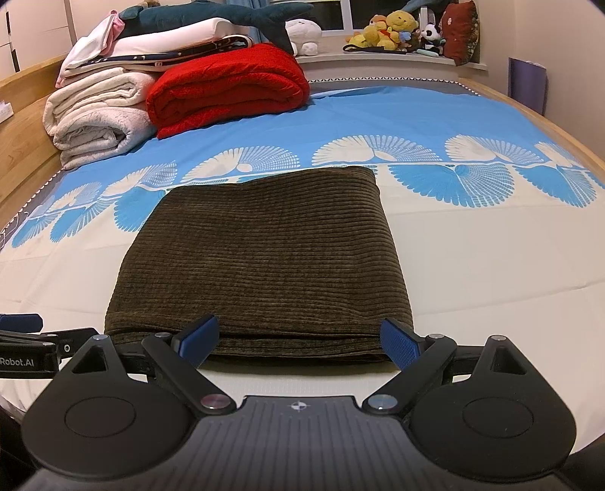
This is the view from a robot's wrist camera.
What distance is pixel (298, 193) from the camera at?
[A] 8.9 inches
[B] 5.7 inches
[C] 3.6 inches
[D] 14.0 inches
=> D
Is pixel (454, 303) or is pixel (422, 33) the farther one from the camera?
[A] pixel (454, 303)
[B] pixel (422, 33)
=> B
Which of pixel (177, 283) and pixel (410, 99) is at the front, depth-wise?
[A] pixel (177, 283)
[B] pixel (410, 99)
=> A
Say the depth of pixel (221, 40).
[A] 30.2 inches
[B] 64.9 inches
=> A
